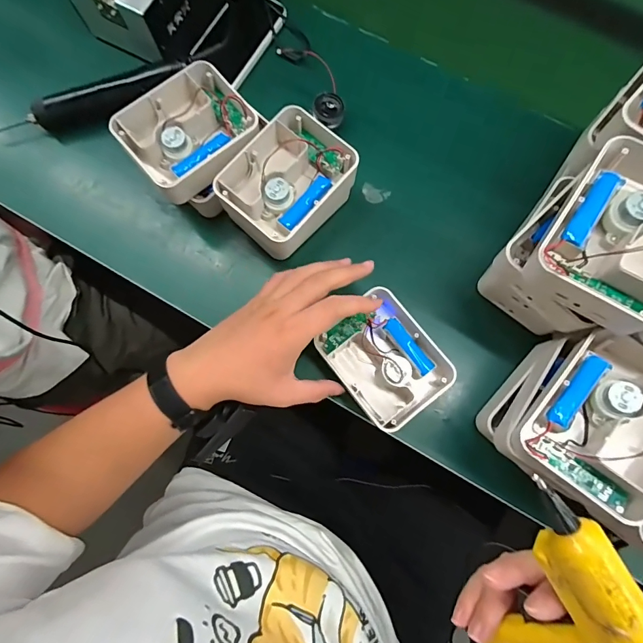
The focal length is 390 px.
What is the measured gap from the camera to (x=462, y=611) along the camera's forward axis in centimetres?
28.5

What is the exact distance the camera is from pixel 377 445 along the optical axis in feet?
1.976

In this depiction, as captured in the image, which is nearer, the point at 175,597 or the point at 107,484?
the point at 175,597

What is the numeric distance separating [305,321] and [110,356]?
41.1 cm

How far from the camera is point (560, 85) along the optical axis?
524mm

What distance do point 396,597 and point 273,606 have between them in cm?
27.6

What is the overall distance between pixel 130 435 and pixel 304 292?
0.722ft

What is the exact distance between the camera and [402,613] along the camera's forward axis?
0.527 metres

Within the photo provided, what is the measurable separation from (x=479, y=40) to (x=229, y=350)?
547 mm

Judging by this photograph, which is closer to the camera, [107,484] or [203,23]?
[107,484]

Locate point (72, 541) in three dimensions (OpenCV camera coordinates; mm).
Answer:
(-224, 198, 355)

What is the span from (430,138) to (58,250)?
23.22 inches

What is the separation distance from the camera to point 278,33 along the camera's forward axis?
522 millimetres

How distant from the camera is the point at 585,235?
0.973 ft

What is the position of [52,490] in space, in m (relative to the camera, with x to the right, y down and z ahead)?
(-0.241, 0.152, 0.354)

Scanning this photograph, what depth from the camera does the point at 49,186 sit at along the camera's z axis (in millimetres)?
505

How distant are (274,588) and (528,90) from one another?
67.3cm

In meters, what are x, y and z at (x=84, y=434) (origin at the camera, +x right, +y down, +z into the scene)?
(-0.220, 0.105, 0.367)

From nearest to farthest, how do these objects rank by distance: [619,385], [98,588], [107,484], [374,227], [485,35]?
1. [98,588]
2. [619,385]
3. [107,484]
4. [374,227]
5. [485,35]

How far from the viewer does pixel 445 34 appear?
545 mm

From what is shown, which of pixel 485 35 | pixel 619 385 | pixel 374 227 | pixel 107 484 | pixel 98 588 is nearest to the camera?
pixel 98 588

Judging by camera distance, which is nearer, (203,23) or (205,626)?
(205,626)

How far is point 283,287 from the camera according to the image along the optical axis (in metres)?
0.381
